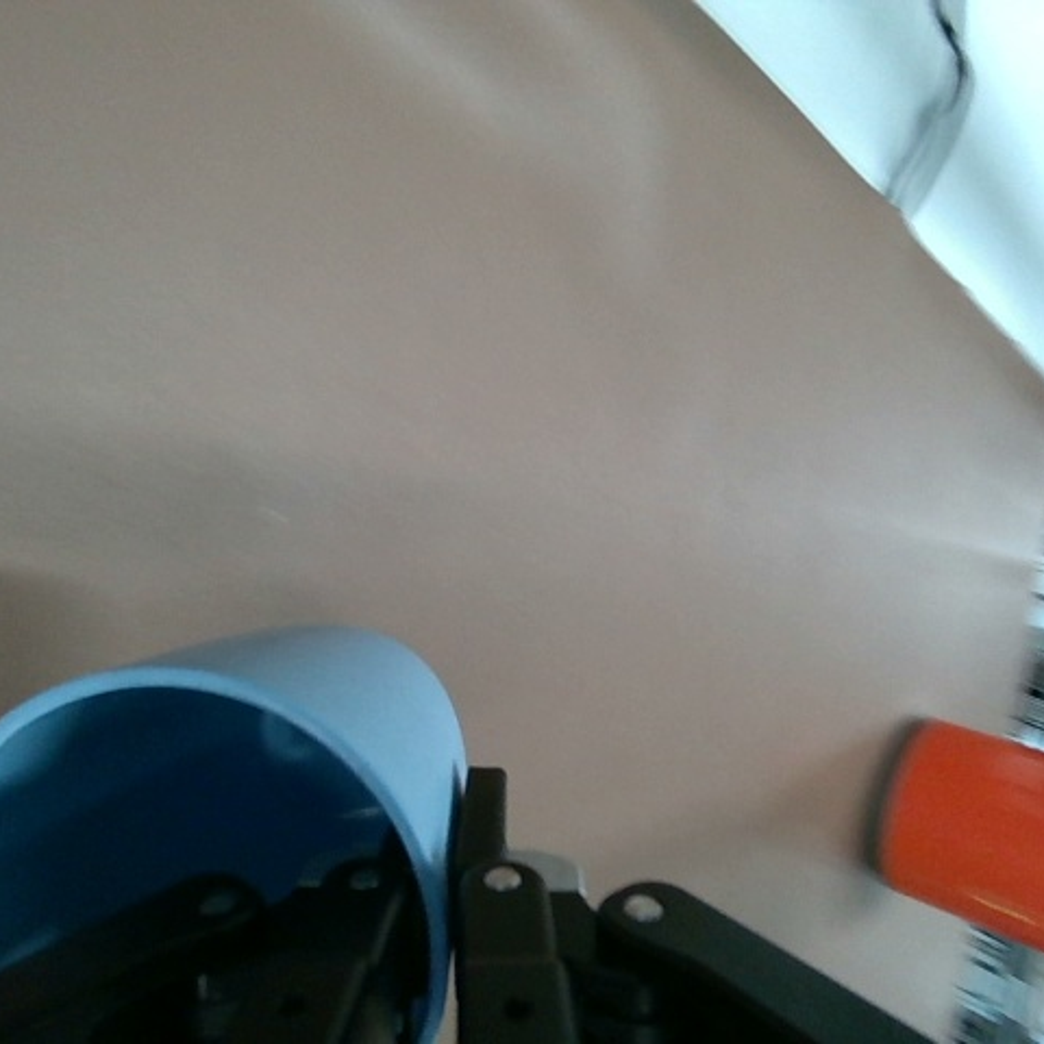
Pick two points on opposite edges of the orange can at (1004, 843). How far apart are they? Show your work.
True size ≈ 17.1 cm
Edges: (980, 926), (1033, 749)
Apparent size = √((1033 − 980)² + (926 − 749)²) = 185 px
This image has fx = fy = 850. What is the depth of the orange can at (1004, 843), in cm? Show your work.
Distance = focal length × true size ÷ apparent size = 850 × 17.1 ÷ 185 = 78.6 cm
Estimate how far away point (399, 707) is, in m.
0.141
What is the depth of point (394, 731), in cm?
13.1
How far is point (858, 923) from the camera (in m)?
0.840
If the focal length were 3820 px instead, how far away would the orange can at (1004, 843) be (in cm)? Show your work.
Distance = focal length × true size ÷ apparent size = 3820 × 17.1 ÷ 185 = 353.1 cm
